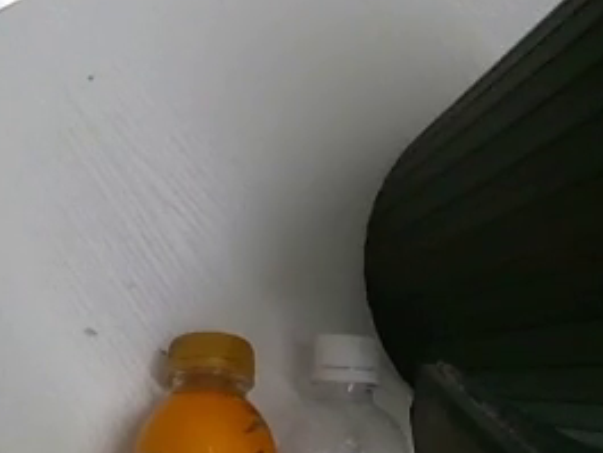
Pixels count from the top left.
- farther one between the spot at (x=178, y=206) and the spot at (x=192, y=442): The spot at (x=178, y=206).
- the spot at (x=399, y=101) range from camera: 48.5cm.
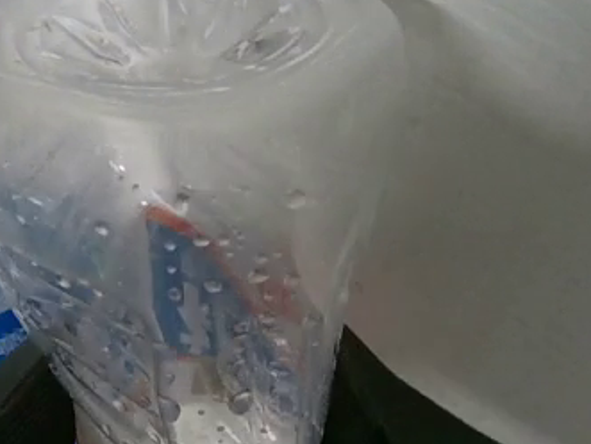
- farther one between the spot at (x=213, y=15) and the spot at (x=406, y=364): The spot at (x=406, y=364).
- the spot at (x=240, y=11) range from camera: 12.1cm.
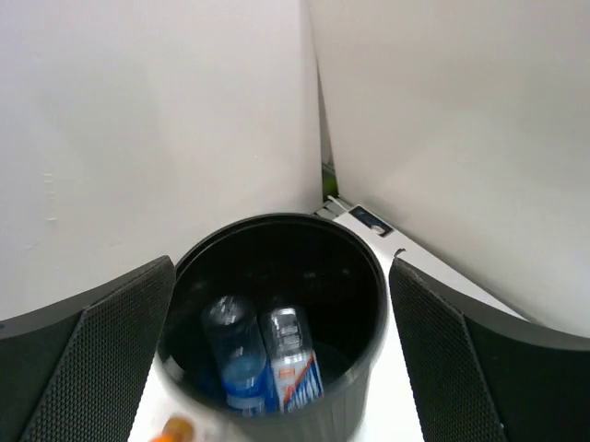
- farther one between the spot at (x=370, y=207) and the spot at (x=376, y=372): The spot at (x=370, y=207).
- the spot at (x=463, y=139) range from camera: 50.4cm.
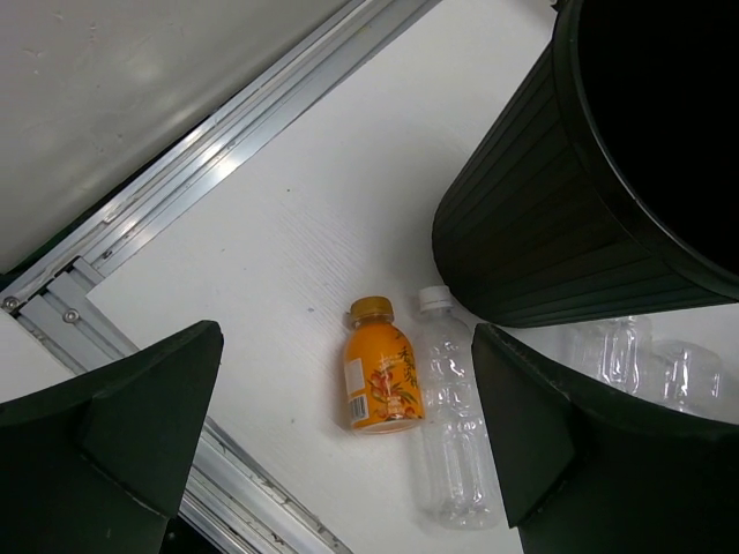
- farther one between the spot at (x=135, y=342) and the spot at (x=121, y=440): The spot at (x=135, y=342).
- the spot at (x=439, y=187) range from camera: 49.8cm.
